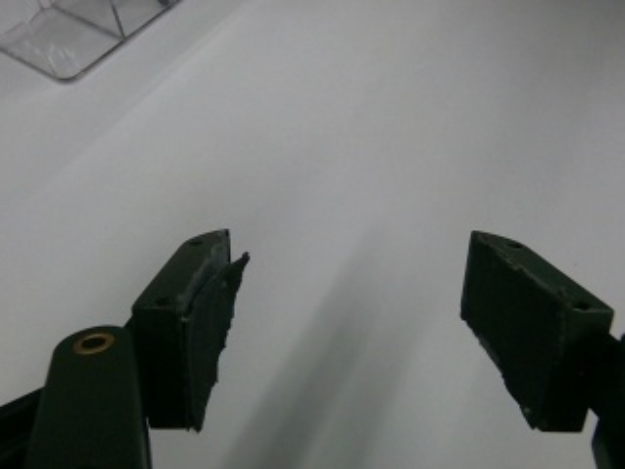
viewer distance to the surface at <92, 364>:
6.3 centimetres
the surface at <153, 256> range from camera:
17.7 centimetres
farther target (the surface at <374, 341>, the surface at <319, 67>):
the surface at <319, 67>
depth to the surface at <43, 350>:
15.6 centimetres
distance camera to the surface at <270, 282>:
17.6 centimetres
